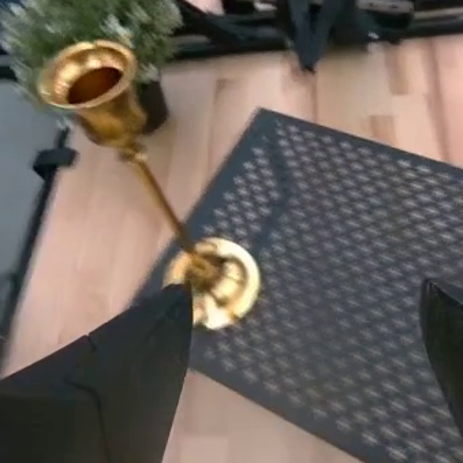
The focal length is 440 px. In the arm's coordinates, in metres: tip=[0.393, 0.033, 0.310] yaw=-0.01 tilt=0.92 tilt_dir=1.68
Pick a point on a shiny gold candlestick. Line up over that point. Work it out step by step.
Shiny gold candlestick: pixel (88, 77)
Going straight down, the gripper lands at: (329, 412)
Gap right in the picture ~ -0.076 m
Gap up in the picture ~ 0.086 m
Picture right, in the arm's axes = (cos(yaw), sin(yaw)) = (cos(-0.01), sin(-0.01)) = (1.000, -0.010)
Picture up, in the arm's axes = (-sin(yaw), cos(yaw)) = (0.010, 1.000)
Move = gap right * picture right + gap up * picture up = -0.076 * (1.000, -0.010) + 0.086 * (0.010, 1.000) = (-0.075, 0.087) m
New position = tip + move = (0.393, 0.033) + (-0.075, 0.087) = (0.318, 0.120) m
Length of the move = sqrt((-0.075)**2 + 0.087**2) = 0.115 m
Already lined up (within 0.02 m)? 0.115 >= 0.02, so no
